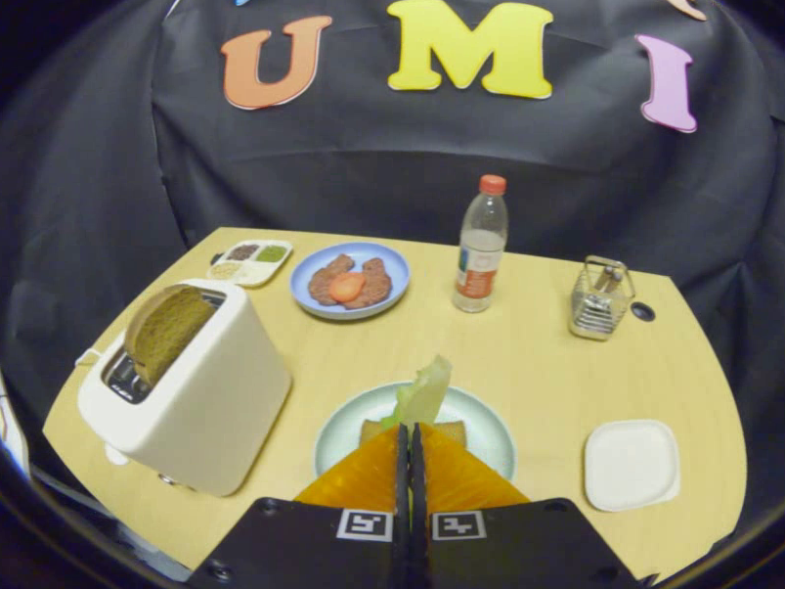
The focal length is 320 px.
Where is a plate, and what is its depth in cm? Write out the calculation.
Location: (363, 251)
Endpoints: (290, 280), (409, 280)
Size in pixels = 409 - 290 = 119 px
Actual size ~ 20.6 cm
Depth = focal length * actual size / size in pixels = 320 * 20.6 / 119 = 55.4 cm
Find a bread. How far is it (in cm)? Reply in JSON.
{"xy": [167, 322], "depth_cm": 19.9}
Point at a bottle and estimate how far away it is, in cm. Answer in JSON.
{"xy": [484, 227], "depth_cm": 39.8}
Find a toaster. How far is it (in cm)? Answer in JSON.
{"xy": [189, 423], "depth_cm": 17.9}
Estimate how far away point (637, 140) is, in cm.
52.4
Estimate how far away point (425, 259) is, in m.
0.631
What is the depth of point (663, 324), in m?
0.482
